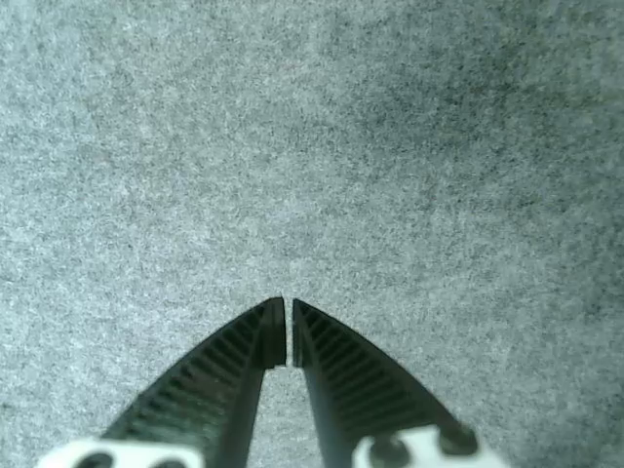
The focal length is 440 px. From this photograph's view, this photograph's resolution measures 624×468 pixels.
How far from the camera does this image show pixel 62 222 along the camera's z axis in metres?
0.23

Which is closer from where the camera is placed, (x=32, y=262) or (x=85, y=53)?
(x=85, y=53)

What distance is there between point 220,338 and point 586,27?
19.1 cm

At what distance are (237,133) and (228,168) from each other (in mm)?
17

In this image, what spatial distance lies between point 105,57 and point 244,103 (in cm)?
6.6

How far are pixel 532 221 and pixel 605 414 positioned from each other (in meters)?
0.11

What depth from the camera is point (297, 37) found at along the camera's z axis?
0.630 ft

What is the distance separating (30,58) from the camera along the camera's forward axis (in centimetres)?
20.4

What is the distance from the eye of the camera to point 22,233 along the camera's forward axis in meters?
0.23

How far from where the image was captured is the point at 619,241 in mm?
204

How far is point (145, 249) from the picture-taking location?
8.87 inches

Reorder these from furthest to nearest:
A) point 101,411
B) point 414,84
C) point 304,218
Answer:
point 101,411 > point 304,218 > point 414,84

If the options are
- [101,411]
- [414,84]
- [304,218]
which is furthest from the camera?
[101,411]

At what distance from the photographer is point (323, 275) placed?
220 millimetres

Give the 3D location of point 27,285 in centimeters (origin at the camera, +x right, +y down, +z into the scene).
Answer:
(-15.1, 2.7, 23.6)

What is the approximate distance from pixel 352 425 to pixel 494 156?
0.512 ft

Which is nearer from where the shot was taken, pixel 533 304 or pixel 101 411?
pixel 533 304

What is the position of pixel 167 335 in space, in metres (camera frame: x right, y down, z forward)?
(-0.077, 0.054, 0.237)

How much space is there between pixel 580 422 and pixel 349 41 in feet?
0.73

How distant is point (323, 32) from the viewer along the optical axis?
7.51 inches

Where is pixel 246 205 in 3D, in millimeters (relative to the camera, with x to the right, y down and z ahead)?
(-31, -14, 215)

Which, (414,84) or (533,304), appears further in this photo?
(533,304)

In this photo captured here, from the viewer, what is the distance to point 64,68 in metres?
0.20
